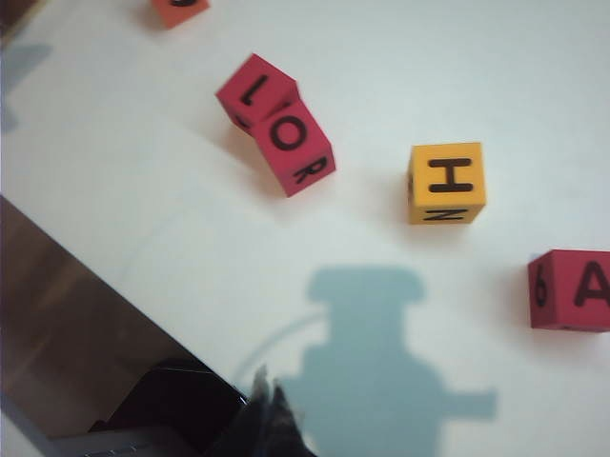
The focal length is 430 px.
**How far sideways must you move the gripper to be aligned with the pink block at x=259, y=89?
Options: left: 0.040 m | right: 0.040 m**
left: 0.040 m

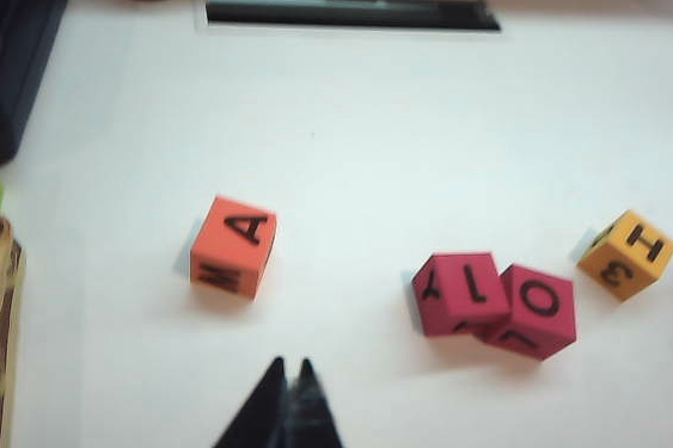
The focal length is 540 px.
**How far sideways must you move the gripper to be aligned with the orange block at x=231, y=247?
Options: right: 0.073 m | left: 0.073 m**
left: 0.073 m

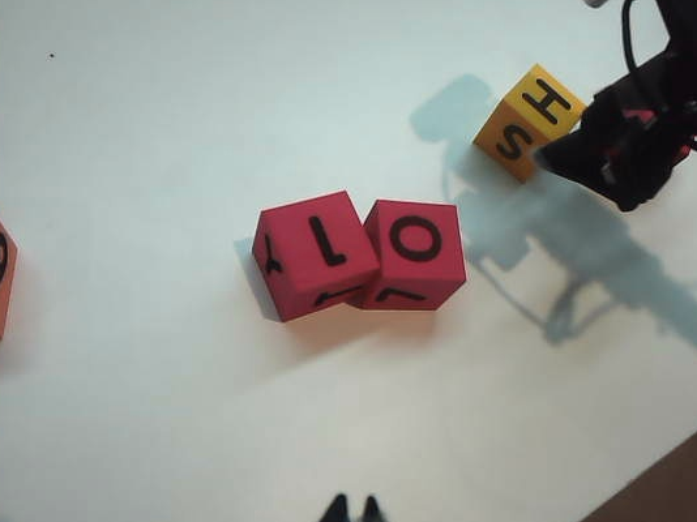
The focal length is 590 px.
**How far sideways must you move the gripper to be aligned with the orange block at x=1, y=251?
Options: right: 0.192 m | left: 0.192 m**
left: 0.192 m

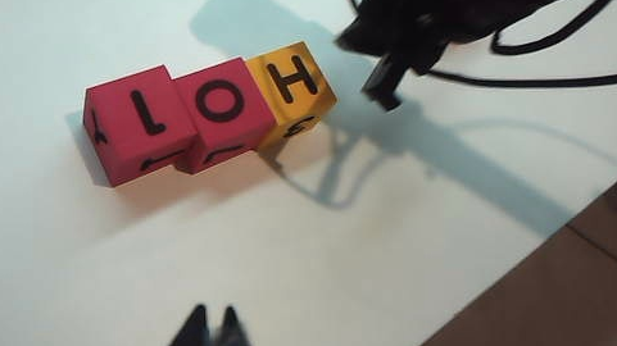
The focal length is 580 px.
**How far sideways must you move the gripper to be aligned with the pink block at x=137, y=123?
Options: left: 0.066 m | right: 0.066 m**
left: 0.066 m

